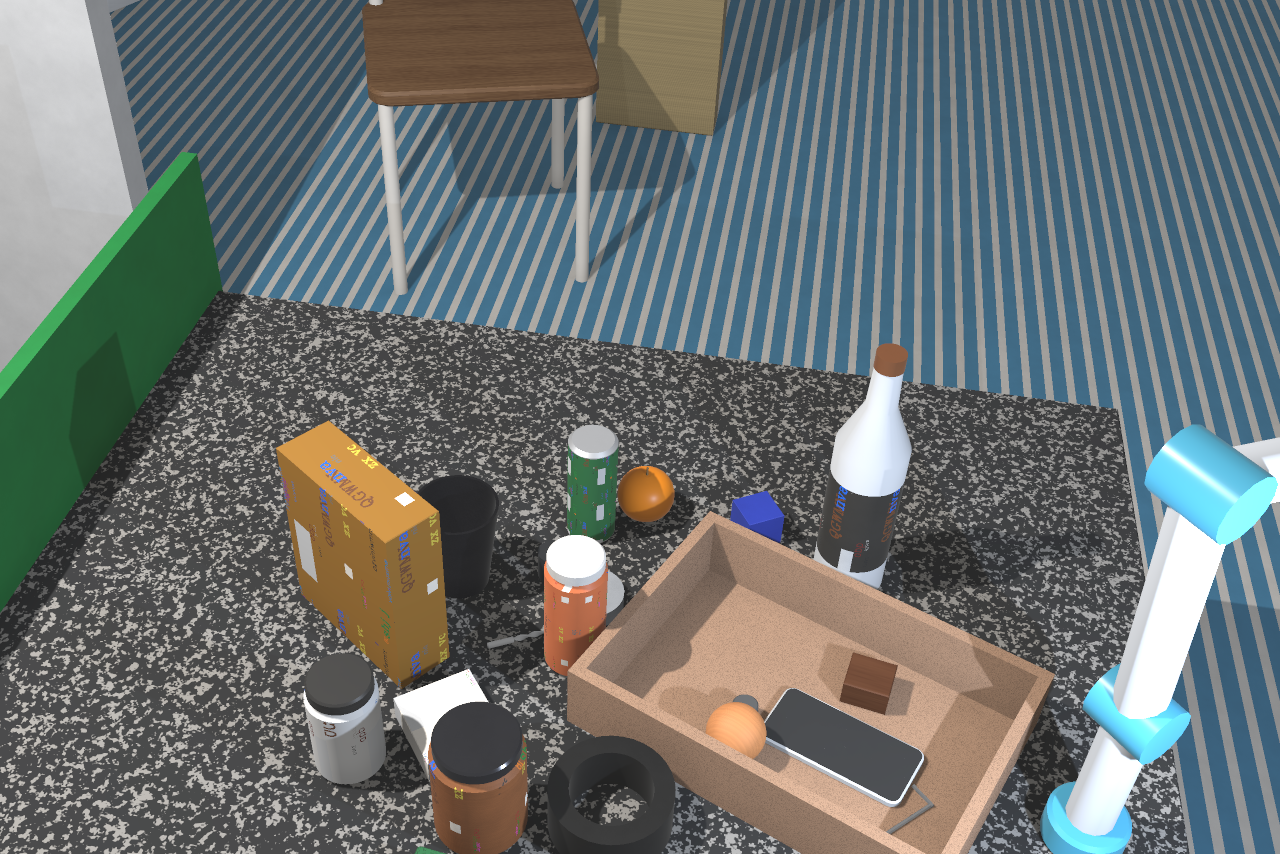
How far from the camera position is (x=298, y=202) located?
3.126 m

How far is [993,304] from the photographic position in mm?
2942

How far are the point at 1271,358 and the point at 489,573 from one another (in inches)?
79.63

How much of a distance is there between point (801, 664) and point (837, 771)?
135mm

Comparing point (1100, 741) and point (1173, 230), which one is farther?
point (1173, 230)

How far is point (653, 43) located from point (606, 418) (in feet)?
6.087

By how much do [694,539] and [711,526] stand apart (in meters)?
0.028

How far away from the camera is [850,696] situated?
1.355 m

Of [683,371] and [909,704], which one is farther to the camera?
[683,371]

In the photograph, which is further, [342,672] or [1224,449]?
[342,672]

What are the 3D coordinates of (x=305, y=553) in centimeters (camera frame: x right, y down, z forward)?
(-33.3, 12.6, 138.1)

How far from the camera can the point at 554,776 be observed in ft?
4.045

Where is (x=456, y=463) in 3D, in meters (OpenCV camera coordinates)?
(-0.213, 0.042, 1.607)

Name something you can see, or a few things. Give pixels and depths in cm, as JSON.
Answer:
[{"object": "jar", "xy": [478, 778], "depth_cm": 114.5}]

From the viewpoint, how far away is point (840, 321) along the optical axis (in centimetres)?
287.2

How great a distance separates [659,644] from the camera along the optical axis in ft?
4.630

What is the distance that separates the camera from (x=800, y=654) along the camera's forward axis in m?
1.409

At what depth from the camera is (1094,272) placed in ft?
10.010
